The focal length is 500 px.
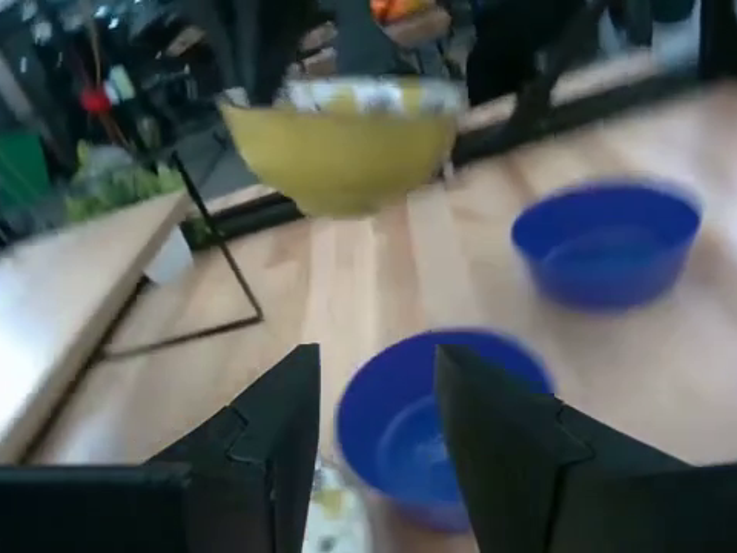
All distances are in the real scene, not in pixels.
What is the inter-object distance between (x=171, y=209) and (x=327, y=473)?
24.7 cm

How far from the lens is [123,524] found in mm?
35

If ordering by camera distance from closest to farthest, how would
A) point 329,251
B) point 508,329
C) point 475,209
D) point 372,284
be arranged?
point 508,329
point 372,284
point 475,209
point 329,251

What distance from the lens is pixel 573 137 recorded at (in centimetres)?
58.8

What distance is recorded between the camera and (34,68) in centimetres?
395.3

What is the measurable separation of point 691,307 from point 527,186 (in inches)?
9.32

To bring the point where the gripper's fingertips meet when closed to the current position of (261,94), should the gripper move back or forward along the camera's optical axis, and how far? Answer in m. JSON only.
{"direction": "forward", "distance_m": 0.158}

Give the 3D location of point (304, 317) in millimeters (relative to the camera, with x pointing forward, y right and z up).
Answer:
(469, -61, -39)

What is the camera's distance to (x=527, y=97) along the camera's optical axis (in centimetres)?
58.6

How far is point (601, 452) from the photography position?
6.3 cm

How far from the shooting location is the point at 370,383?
0.316 metres

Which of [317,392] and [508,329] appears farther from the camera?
[508,329]

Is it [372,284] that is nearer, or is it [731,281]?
[731,281]

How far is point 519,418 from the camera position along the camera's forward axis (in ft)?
0.236

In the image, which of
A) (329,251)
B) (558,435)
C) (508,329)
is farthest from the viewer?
(329,251)

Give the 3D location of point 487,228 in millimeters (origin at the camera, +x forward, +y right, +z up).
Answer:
(491, 114, 47)

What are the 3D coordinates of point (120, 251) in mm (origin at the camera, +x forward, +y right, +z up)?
(343, -177, 18)

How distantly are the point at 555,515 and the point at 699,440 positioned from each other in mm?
248

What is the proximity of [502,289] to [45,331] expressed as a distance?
0.323m

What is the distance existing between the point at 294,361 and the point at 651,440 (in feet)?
0.808

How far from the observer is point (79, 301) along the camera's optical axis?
0.292 metres

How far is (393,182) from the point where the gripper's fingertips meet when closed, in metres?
0.114

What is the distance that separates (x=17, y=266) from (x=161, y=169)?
0.230 metres

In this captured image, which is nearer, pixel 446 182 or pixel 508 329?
pixel 508 329

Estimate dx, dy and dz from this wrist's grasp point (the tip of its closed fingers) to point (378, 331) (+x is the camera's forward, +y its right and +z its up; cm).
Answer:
(30.7, 0.5, -2.6)

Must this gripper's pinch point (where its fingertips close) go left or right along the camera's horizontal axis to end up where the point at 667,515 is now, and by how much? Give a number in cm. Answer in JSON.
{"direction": "right", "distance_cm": 2.3}

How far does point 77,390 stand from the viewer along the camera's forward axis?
0.496 meters
